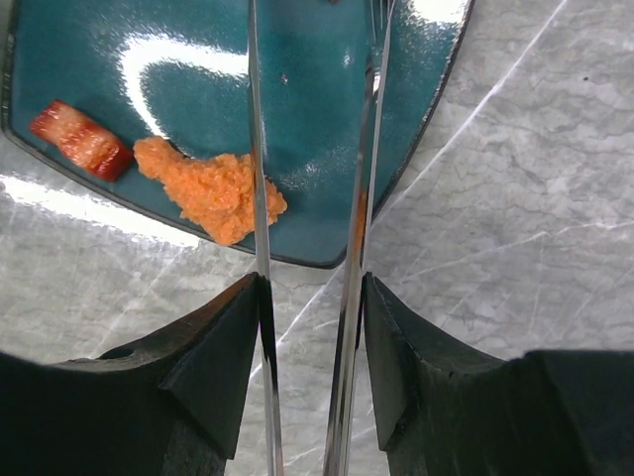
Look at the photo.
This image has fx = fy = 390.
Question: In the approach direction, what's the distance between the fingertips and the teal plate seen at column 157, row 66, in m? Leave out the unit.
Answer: 0.09

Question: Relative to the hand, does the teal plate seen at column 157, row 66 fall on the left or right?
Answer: left

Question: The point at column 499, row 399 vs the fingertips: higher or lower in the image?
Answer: lower

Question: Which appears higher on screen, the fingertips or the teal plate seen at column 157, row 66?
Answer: the teal plate seen at column 157, row 66

